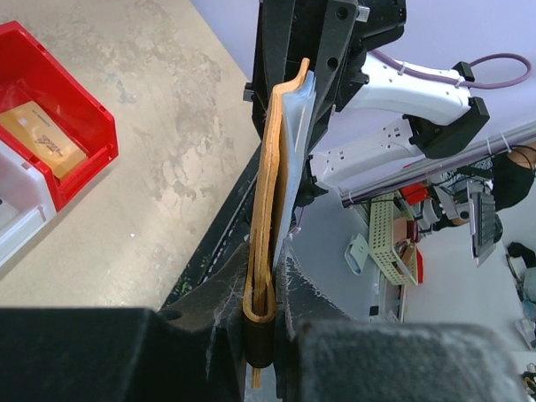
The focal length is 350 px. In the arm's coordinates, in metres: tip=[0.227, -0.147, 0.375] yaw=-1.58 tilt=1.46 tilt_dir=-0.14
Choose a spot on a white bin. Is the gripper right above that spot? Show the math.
White bin: at (27, 207)
Where the gripper would land: (5, 346)
Error right in the picture ≈ -0.040 m, after correcting for the viewing angle (in raw pixels, the point is right of the landing spot)
Error up in the picture ≈ 0.131 m
Picture right, in the arm's axes = (cos(yaw), sin(yaw)) = (cos(-1.58), sin(-1.58)) = (-0.009, -1.000)
Picture up, in the arm's axes = (-sin(yaw), cos(yaw)) = (1.000, -0.009)
Move = error right × picture right + error up × picture up = -0.040 × (-0.009, -1.000) + 0.131 × (1.000, -0.009) = (0.131, 0.039) m
Target = tip + move = (0.227, -0.147) + (0.131, 0.039) = (0.358, -0.108) m
Length of the move = √(0.131² + 0.039²) = 0.137 m
Lined up (within 0.02 m)? 0.137 ≥ 0.02, so no
